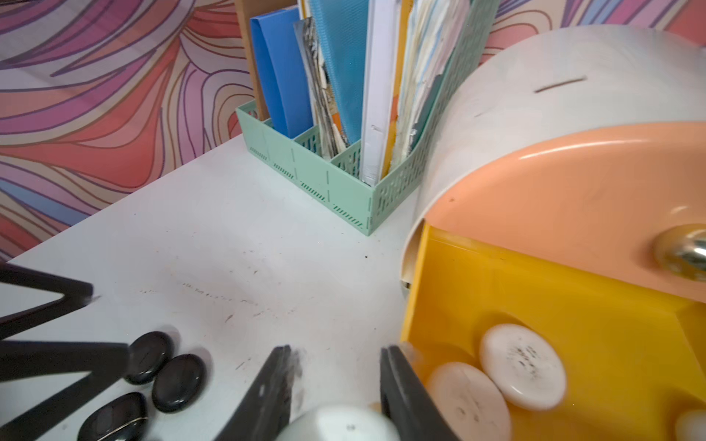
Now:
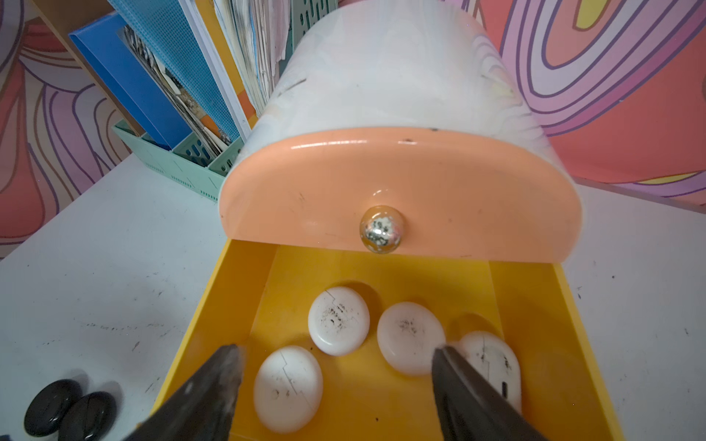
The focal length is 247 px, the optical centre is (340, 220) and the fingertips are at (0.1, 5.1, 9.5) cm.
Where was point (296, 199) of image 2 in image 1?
[587, 196]
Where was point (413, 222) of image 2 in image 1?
out of view
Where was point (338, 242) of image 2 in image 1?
[587, 259]
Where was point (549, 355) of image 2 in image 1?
out of view
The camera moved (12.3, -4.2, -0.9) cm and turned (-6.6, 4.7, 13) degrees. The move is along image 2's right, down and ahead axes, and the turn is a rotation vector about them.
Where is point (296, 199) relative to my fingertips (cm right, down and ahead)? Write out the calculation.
Match in image 1: (587, 196)
Lens distortion: small
With the camera's turn undone = (587, 196) rotated by (6.6, -4.7, -13) degrees = (542, 119)
Disparity in x = 542 - 296 = 246 px
Pixels from centre = 542 - 340 = 202 px
Depth = (focal length * move right - pixels from centre * move ahead) / disparity = (247 * 12.3 - 202 * (-0.9)) / 246 = (3038.1 - (-181.8)) / 246 = 3219.9 / 246 = 13.1 cm
Right of the camera = (x - centre x) * depth / focal length = (296 - 340) * 13.1 / 247 = -2.3 cm
Down from the camera = (y - centre y) * depth / focal length = (199 - 220) * 13.1 / 247 = -1.1 cm
Offset = (right, down, depth) - fingertips = (-2.3, -1.1, 13.1) - (0.1, 5.1, 9.5) = (-2.4, -6.2, 3.6) cm
If I closed now, would that point be between the fingertips? no
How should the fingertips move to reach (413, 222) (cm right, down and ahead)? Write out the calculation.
Match in image 1: out of view, so can't triangulate
Depth ~ 13.1 cm
Right of the camera = (x - centre x) * depth / focal length = (413 - 340) * 13.1 / 247 = 3.9 cm
Down from the camera = (y - centre y) * depth / focal length = (222 - 220) * 13.1 / 247 = 0.1 cm
Offset = (right, down, depth) - fingertips = (3.9, 0.1, 13.1) - (0.1, 5.1, 9.5) = (3.8, -5.0, 3.6) cm
If I closed now, would that point be between the fingertips? no
